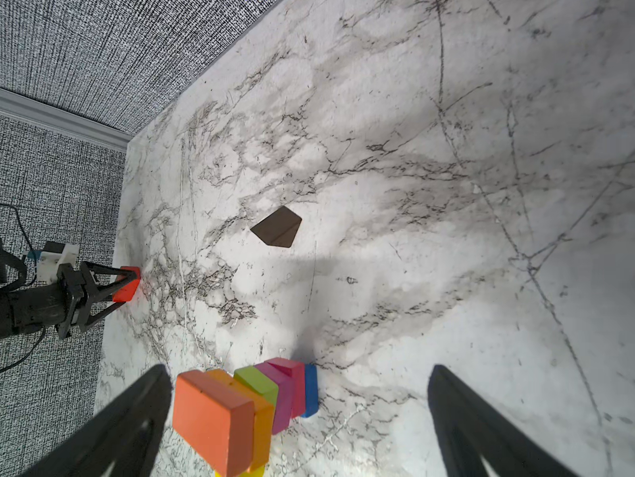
1. does pixel (307, 74) exceed 11 centimetres in distance from the camera
Yes.
2. Find the distance between pixel (297, 124) and the camera. [centimetres]
25.0
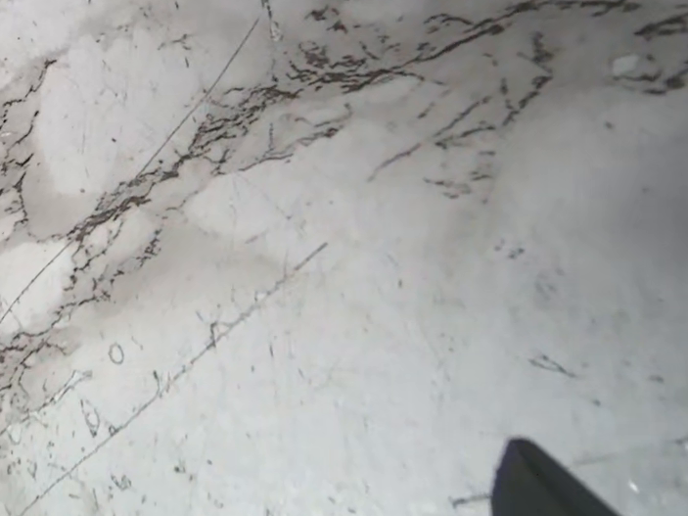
3. does pixel (665, 350) exceed 10 centimetres in distance from the camera
Yes.
4. Find the distance between pixel (178, 24) and the camera. [centimetres]
16.7
